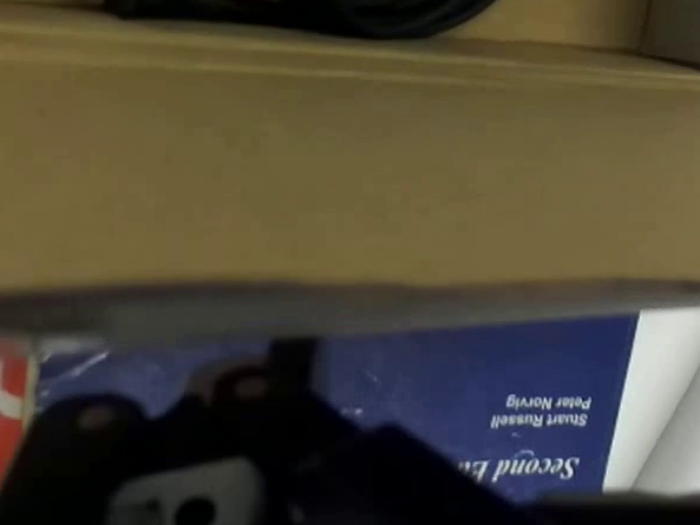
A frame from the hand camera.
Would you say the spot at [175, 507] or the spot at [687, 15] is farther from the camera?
the spot at [687, 15]
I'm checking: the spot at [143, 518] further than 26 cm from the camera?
no
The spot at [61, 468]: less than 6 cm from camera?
no
